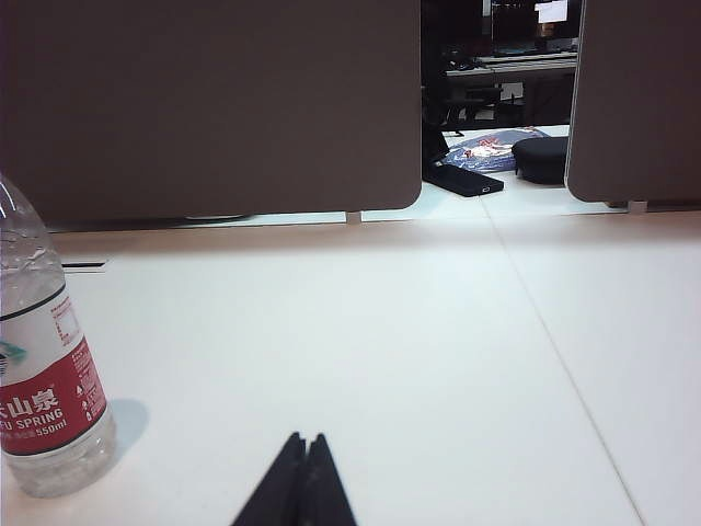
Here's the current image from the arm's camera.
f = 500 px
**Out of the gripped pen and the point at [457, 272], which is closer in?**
no gripped pen in view

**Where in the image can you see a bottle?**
[44, 374]

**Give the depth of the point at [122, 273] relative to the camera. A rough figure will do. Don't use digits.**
sixty-three centimetres

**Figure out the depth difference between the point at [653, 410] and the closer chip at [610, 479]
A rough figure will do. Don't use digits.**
chip not found

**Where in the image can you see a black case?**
[542, 157]

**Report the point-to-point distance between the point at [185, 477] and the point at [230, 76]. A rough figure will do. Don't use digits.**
forty-nine centimetres

